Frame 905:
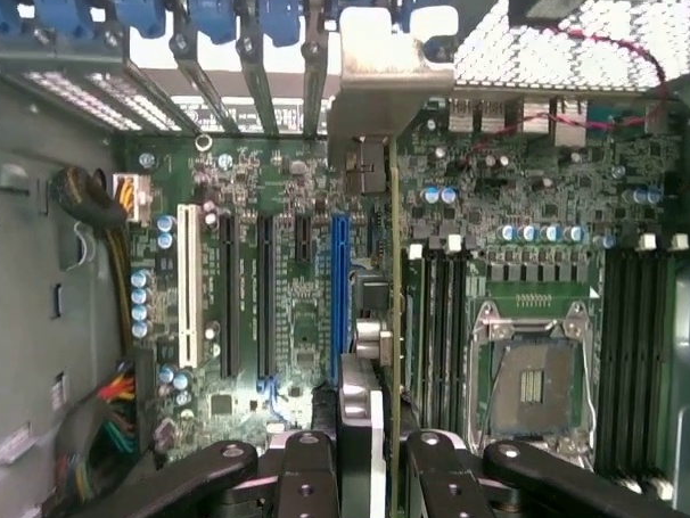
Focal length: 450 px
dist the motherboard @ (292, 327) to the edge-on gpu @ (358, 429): 14.4cm
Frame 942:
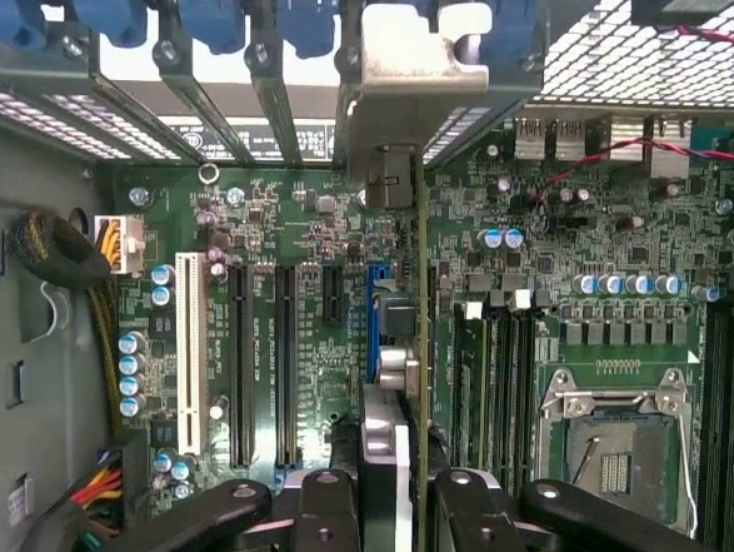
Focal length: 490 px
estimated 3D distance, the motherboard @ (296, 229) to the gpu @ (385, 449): 12.6cm
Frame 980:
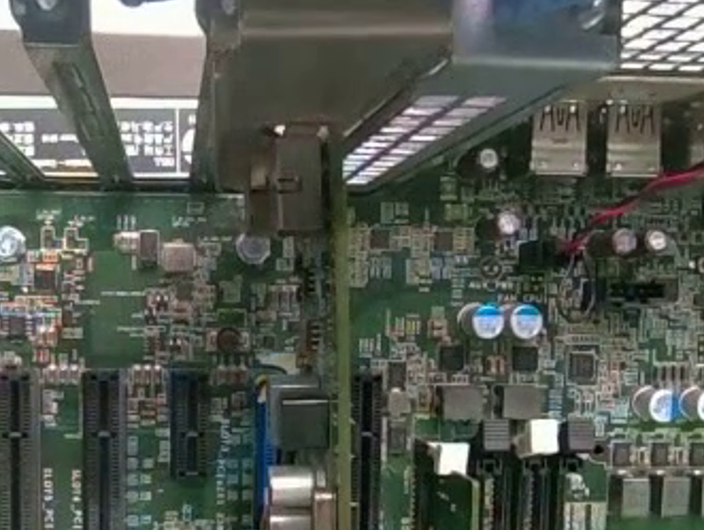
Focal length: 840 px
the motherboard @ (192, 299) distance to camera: 19.9cm
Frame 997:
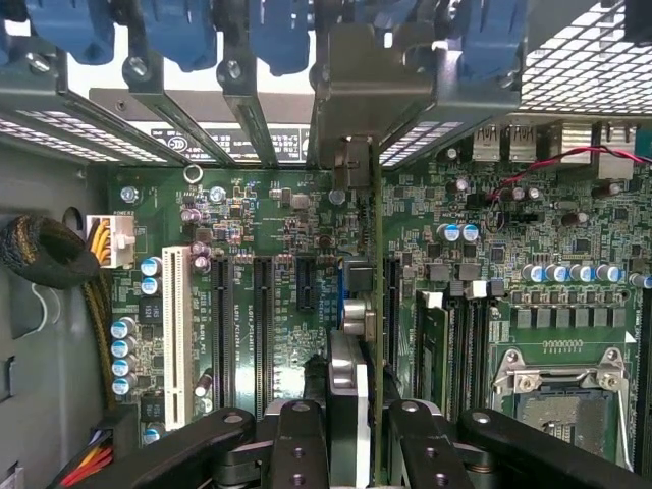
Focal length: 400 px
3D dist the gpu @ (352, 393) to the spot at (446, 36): 9.1cm
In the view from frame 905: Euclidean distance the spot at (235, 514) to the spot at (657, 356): 28.0cm
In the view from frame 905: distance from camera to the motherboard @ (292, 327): 25.2cm
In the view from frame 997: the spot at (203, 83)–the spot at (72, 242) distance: 10.5cm
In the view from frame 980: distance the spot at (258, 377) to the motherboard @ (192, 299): 2.5cm
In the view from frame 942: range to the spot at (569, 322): 23.1cm
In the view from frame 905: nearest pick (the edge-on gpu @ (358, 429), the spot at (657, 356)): The edge-on gpu @ (358, 429)
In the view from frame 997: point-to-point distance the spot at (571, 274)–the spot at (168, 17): 21.3cm
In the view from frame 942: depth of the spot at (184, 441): 20.5cm
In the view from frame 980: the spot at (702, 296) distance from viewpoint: 22.6cm
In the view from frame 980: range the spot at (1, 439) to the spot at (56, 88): 10.5cm
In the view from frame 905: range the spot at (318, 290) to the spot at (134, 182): 11.0cm
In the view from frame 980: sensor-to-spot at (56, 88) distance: 11.1cm
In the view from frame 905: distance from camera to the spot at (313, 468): 9.0cm
